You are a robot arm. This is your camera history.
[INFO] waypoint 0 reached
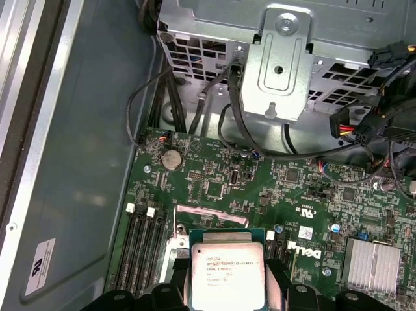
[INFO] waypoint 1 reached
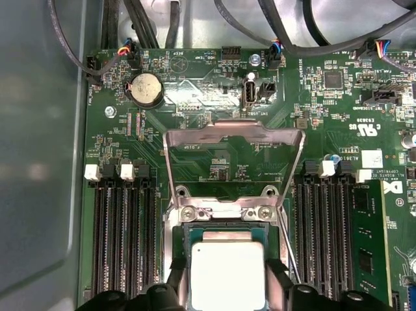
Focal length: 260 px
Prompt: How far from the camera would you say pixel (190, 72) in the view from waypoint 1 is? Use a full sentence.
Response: The range from the camera to pixel (190, 72) in the view from waypoint 1 is 0.170 meters.

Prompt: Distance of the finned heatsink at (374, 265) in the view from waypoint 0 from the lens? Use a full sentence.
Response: The finned heatsink at (374, 265) in the view from waypoint 0 lies at roughly 0.240 meters from the camera.

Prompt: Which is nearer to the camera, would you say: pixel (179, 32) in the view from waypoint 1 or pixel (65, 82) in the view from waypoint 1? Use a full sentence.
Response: In the comparison between pixel (179, 32) in the view from waypoint 1 and pixel (65, 82) in the view from waypoint 1, the closer to the camera is pixel (65, 82) in the view from waypoint 1.

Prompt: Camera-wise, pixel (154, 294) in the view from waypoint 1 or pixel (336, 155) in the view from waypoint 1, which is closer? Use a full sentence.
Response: In the comparison between pixel (154, 294) in the view from waypoint 1 and pixel (336, 155) in the view from waypoint 1, the closer to the camera is pixel (154, 294) in the view from waypoint 1.

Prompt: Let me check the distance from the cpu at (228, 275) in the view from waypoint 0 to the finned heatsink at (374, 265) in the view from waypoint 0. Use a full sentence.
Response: distance from the cpu at (228, 275) in the view from waypoint 0 to the finned heatsink at (374, 265) in the view from waypoint 0 is roughly 0.174 meters

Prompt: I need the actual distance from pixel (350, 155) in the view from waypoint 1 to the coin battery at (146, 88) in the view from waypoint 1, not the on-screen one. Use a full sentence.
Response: The real-world distance between pixel (350, 155) in the view from waypoint 1 and the coin battery at (146, 88) in the view from waypoint 1 is approximately 0.137 meters.

